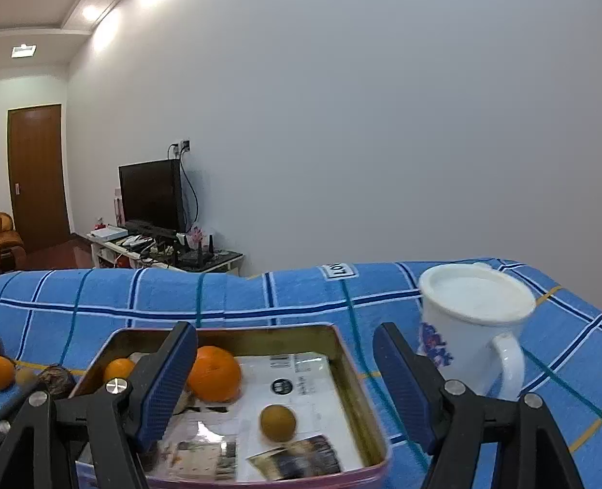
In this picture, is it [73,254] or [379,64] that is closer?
[379,64]

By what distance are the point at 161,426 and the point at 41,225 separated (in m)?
4.677

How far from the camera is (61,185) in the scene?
3216mm

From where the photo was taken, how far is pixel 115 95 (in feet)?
6.872

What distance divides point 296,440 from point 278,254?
4.405ft

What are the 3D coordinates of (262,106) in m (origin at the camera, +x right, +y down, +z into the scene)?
(-0.184, -0.689, 1.355)

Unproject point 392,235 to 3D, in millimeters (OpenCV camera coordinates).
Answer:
(378, -37, 1187)

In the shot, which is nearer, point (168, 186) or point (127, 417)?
point (127, 417)

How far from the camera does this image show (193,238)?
1583 millimetres

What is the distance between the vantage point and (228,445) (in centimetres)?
17.1

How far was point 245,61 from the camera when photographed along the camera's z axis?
1.336m

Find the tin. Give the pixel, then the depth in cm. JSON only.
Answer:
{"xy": [358, 398], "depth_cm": 18.2}

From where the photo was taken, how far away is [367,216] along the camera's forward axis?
4.020 ft

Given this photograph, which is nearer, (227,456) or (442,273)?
(227,456)

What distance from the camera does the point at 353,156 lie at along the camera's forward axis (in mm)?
1190

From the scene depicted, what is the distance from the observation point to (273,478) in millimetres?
118

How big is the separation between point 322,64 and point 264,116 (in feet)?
1.288

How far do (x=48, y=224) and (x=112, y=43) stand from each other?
2702mm
